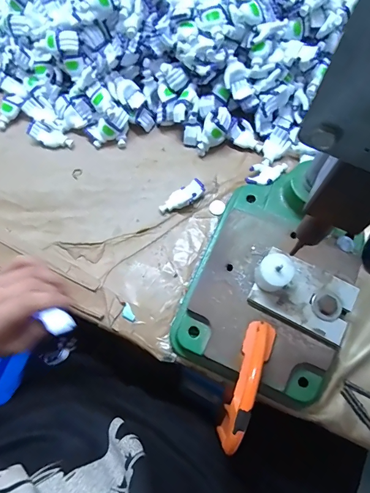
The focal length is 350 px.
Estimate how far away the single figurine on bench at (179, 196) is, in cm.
42.5
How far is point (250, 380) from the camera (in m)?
0.29
